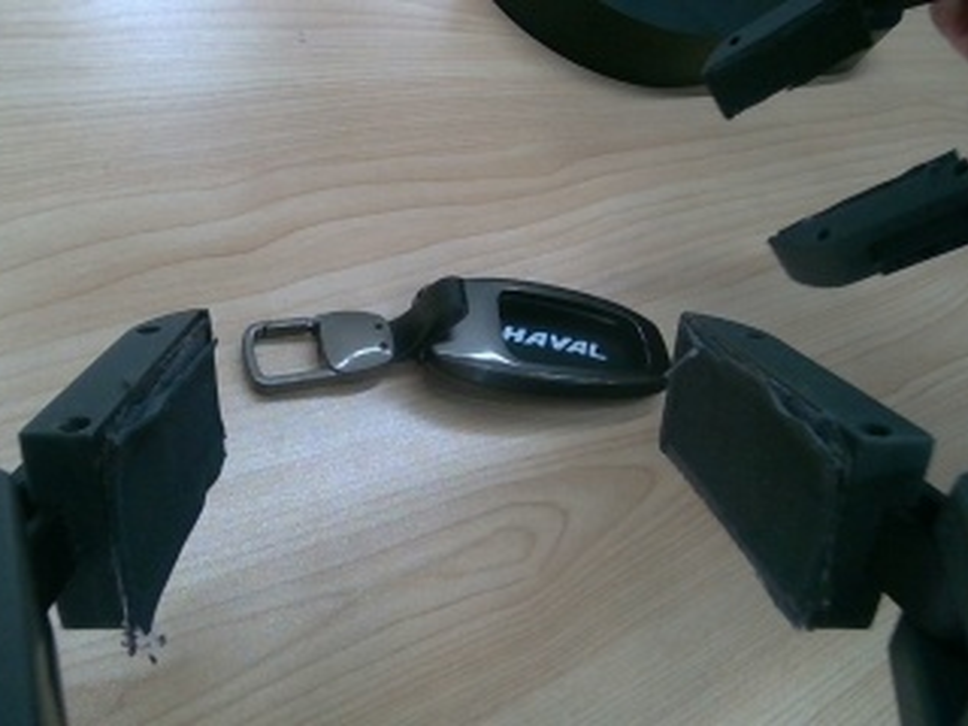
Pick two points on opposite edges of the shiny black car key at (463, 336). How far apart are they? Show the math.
Physical size ≈ 13.3 cm
Endpoints: (246, 334), (661, 338)
Apparent size = √((661 - 246)² + (338 - 334)²) = 415 px
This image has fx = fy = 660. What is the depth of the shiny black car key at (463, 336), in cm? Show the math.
Depth = focal length · physical size / apparent size = 660 · 13.3 / 415 = 21.2 cm
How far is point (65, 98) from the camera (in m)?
0.212
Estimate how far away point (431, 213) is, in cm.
23.5
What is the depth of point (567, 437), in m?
0.203
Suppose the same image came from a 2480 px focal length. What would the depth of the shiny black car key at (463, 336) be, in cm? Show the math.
Depth = focal length · physical size / apparent size = 2480 · 13.3 / 415 = 79.5 cm
